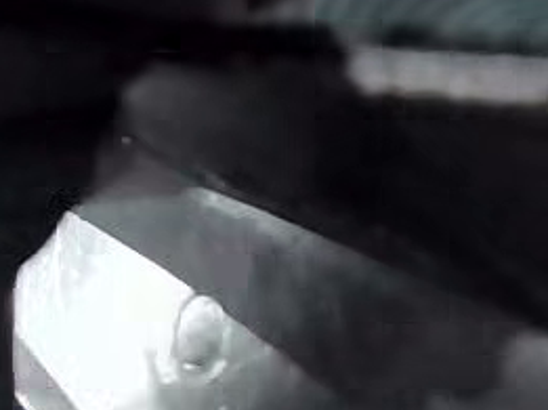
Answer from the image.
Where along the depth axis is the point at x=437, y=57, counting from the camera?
76 mm
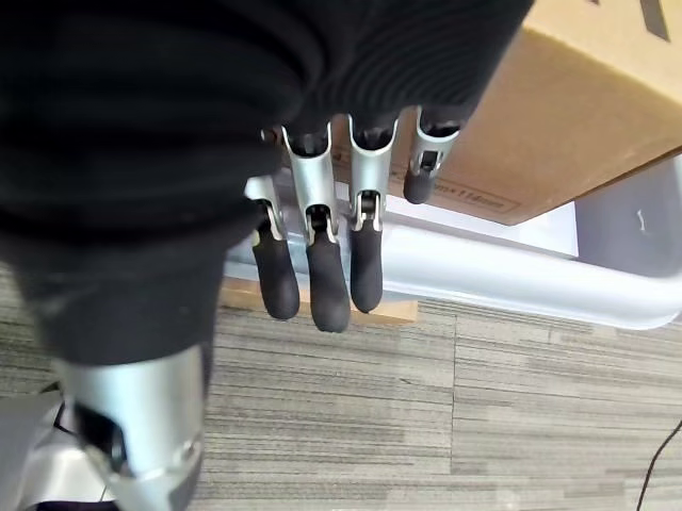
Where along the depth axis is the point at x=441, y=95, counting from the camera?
79 mm
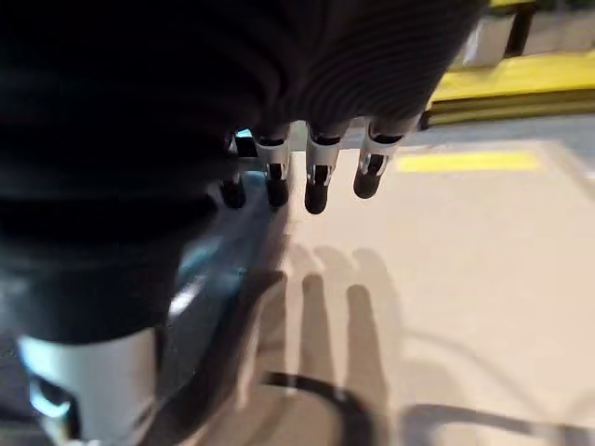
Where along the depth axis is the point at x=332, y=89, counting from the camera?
83 mm
